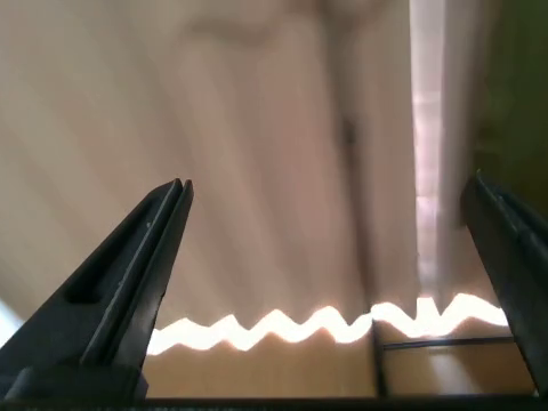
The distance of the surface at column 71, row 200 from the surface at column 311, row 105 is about 63.8 cm.
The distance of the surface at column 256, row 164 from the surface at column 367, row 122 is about 25.6 cm.
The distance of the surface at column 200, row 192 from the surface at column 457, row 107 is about 59.4 cm.
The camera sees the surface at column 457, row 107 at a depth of 69.6 cm.
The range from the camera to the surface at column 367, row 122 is 77.2 cm.
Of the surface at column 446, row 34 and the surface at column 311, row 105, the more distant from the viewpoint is the surface at column 311, row 105.
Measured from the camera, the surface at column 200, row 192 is 91.7 cm away.
